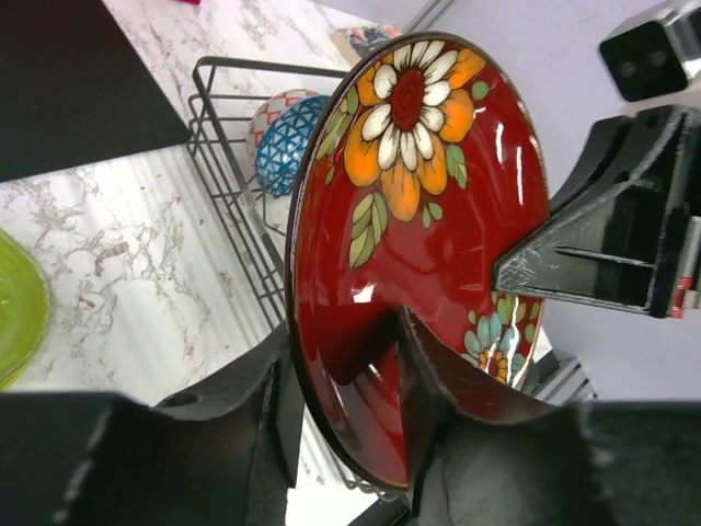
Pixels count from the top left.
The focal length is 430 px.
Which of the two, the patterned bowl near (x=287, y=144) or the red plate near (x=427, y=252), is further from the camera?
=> patterned bowl
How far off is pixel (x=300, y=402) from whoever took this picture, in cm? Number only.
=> 12.1
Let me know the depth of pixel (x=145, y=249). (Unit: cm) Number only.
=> 37.5
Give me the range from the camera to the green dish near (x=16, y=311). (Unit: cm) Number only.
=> 28.9
